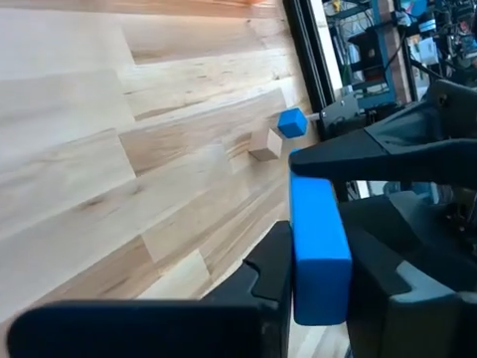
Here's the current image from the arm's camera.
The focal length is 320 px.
Please report the distance between the lens and the blue bar at (320, 248). Answer: 3 inches
